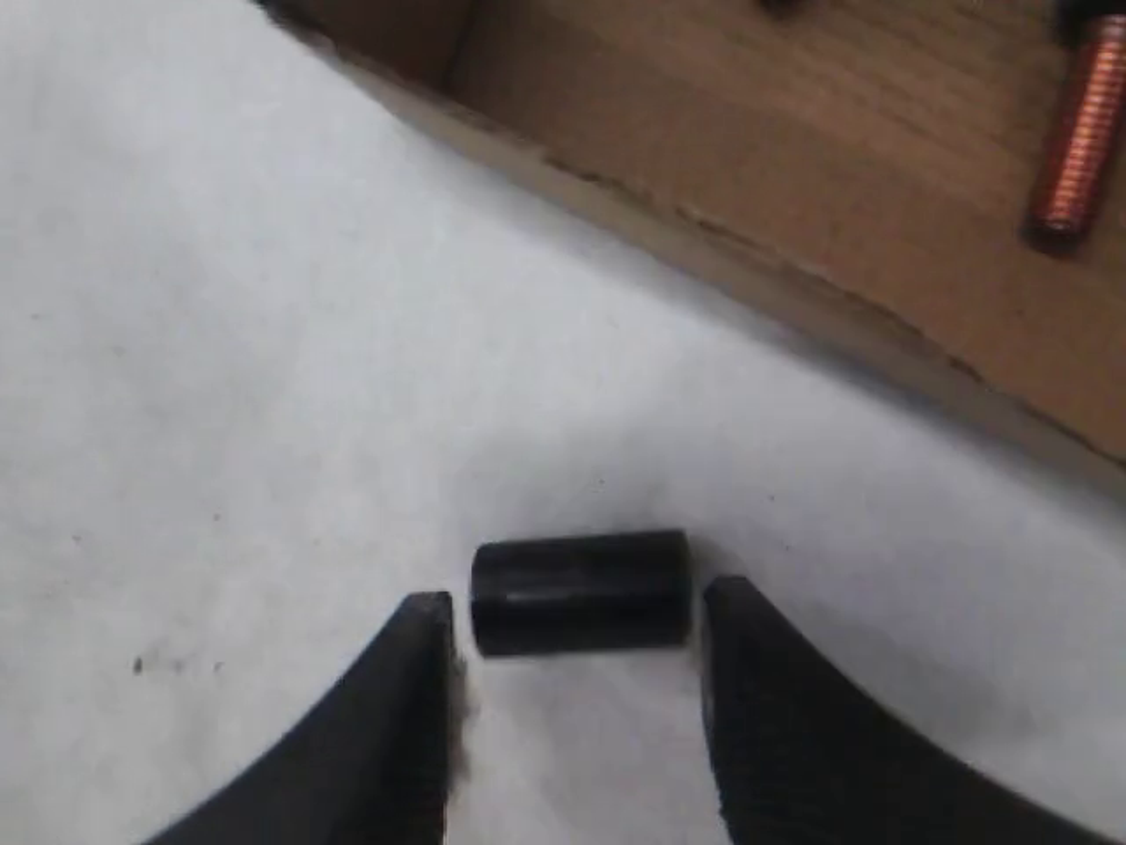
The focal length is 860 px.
Judging by the image, how wide do you think the short black sleeve is, in meters?

0.017

How long is it, the short black sleeve, in meters?

0.033

Checking: how far is the cardboard box at (792, 231) from the copper bolt at (1077, 132), in meters?

0.042

Depth of the cardboard box from the viewer, in meters?

0.135

What depth does the camera see the copper bolt at, in meters?

0.127

